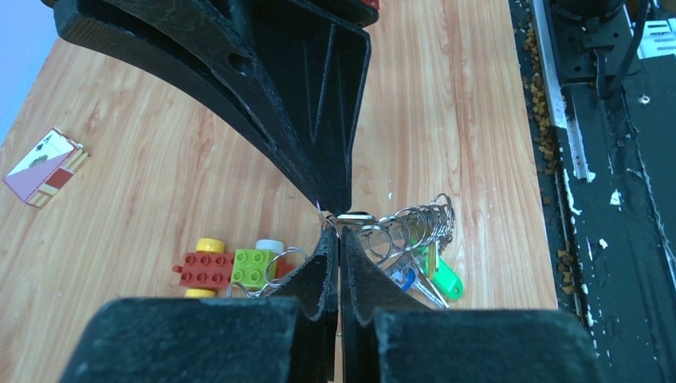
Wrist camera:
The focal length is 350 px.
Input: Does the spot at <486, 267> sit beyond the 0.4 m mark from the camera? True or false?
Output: false
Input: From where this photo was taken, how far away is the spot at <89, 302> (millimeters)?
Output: 368
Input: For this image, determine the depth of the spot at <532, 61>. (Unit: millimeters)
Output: 387
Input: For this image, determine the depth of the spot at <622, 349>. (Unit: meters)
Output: 0.257
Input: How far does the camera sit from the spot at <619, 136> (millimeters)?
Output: 318
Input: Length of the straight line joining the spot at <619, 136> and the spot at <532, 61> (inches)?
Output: 5.0
